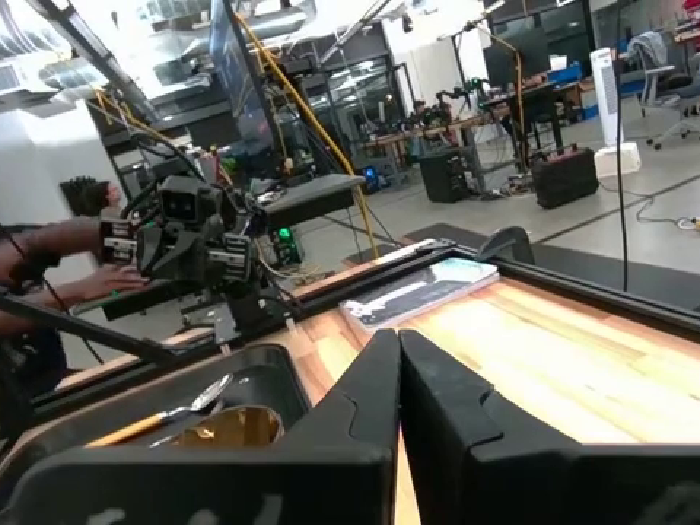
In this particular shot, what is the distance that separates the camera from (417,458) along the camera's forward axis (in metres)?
0.09

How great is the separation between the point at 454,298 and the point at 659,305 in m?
0.26

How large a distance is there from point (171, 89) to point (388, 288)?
5.02 meters

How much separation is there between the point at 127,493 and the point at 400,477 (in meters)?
0.38

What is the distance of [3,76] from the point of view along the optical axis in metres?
4.47

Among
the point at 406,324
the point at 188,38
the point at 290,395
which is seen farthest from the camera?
the point at 188,38

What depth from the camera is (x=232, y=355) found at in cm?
68.6

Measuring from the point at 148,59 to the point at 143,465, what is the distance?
18.561 ft

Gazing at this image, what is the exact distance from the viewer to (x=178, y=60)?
16.269ft

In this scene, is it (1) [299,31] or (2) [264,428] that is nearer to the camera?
(2) [264,428]

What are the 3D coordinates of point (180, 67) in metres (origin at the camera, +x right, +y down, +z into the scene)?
(-1.793, -2.055, 4.979)

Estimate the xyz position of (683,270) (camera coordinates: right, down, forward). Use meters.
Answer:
(1.623, 0.040, 2.247)

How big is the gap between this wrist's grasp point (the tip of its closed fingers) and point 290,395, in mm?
458

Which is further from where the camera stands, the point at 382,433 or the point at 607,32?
the point at 607,32

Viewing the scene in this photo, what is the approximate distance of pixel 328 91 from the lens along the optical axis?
16.631ft

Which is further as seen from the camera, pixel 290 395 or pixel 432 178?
pixel 432 178

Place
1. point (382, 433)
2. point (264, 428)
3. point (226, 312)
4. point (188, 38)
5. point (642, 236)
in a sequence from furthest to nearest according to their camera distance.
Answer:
point (188, 38)
point (642, 236)
point (226, 312)
point (264, 428)
point (382, 433)

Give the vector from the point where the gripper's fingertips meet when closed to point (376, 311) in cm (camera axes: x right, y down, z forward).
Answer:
(2.8, 5.2, 57.9)

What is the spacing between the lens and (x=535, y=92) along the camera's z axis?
4.42 meters

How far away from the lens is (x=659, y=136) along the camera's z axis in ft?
15.11

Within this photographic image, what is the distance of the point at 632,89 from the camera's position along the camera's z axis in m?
5.01

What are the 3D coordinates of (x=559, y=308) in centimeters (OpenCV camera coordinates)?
(25.2, 5.6, 56.1)

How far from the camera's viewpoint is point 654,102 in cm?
467.3

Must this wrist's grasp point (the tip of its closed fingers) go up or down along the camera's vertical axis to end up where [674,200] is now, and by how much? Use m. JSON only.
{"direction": "up", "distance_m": 0.447}

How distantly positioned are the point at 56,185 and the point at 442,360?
228.00 inches

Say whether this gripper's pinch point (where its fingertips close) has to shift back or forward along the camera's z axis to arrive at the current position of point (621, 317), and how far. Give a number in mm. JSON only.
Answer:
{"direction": "forward", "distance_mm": 392}

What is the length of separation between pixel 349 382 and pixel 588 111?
6453 mm
